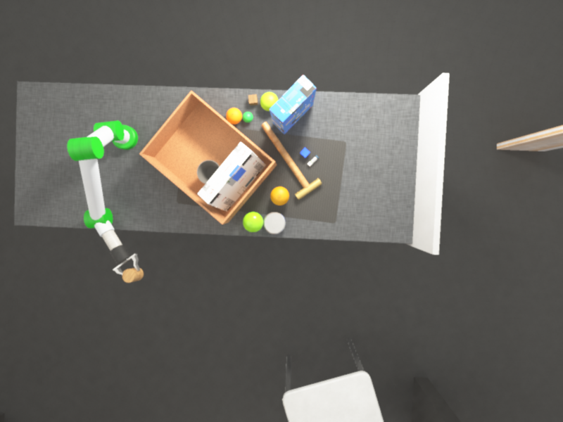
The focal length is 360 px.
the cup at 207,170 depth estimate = 143 cm
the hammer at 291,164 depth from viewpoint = 140 cm
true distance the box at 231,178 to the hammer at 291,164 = 26 cm
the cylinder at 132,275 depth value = 134 cm
